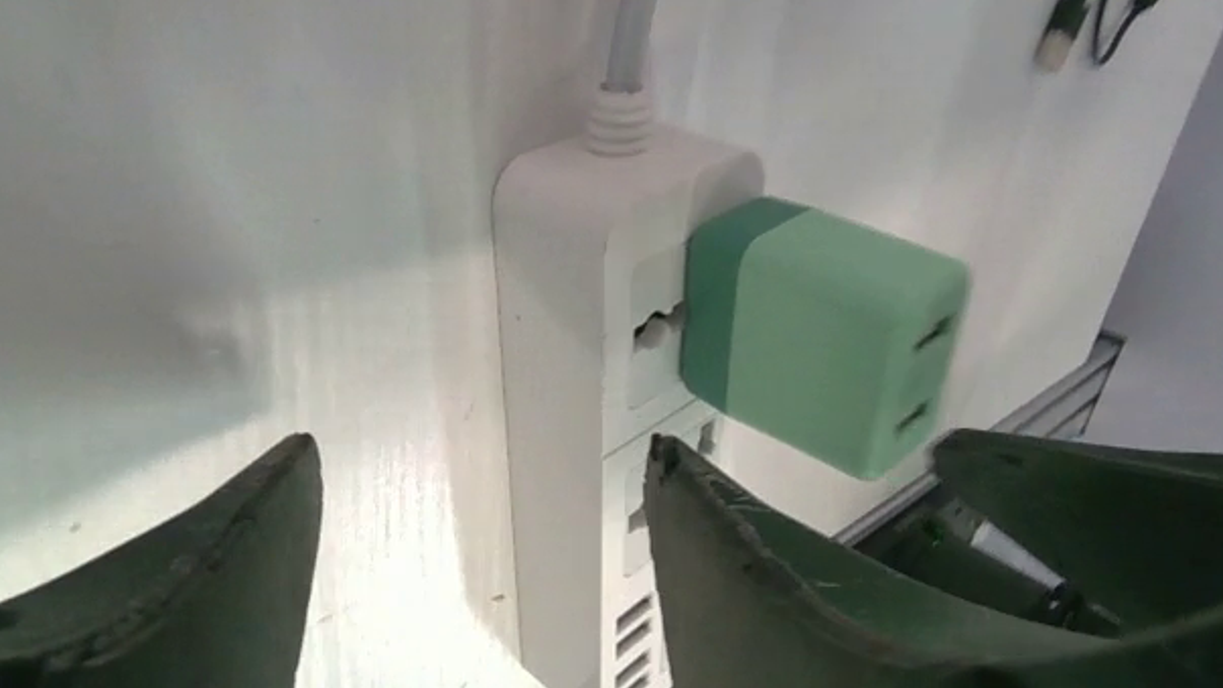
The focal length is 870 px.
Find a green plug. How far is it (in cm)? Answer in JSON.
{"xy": [824, 305], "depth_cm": 15.2}
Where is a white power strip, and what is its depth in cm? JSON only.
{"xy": [597, 216], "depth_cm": 15.8}
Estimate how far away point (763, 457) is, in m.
0.304
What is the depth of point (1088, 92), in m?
0.381
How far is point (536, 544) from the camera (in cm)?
21.6
